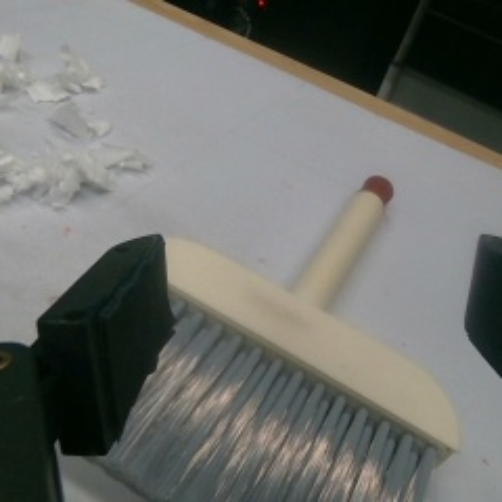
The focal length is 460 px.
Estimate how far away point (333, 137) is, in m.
0.383
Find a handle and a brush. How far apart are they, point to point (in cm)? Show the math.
Handle: at (329, 266), depth ≈ 24.7 cm
Brush: at (287, 413), depth ≈ 17.3 cm
Offset across the image ≈ 5.8 cm
Depth offset = 24.7 − 17.3 = 7.4 cm
Total distance = √(offset across the image² + depth offset²) = √(5.8² + 7.4²) = 9.4 cm
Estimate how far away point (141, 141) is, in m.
0.304
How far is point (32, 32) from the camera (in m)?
0.383
